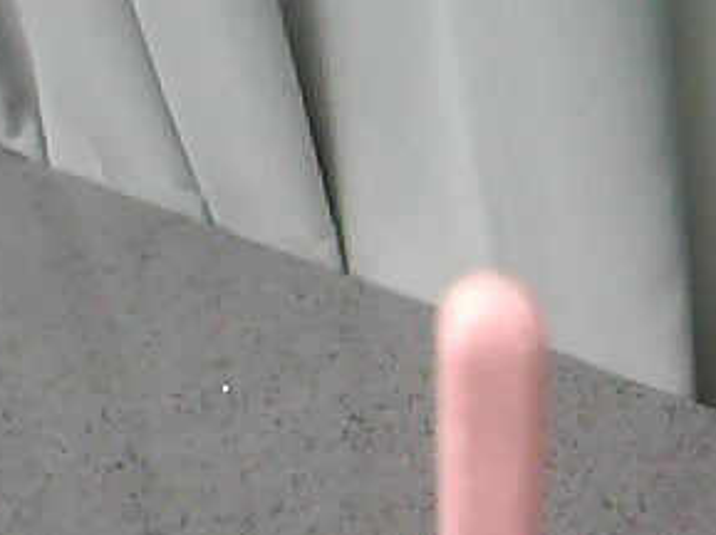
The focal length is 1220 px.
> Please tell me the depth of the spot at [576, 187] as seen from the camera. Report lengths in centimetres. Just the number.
48.8
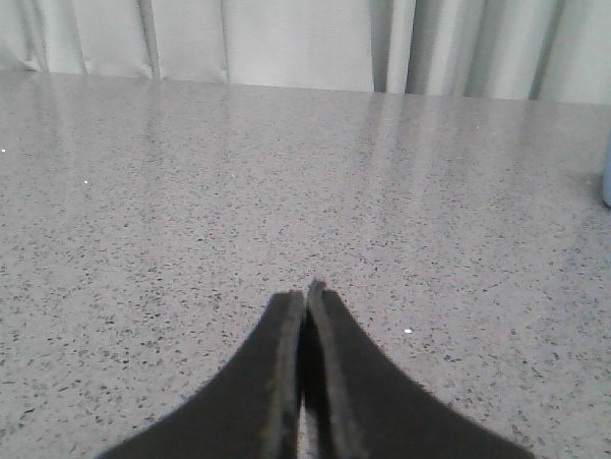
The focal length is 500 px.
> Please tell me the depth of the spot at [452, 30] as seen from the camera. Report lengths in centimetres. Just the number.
64.2
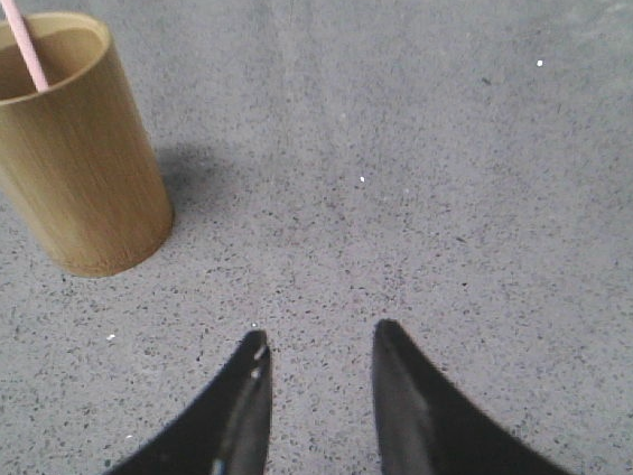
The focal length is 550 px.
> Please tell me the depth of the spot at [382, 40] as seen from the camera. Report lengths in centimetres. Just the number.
49.5
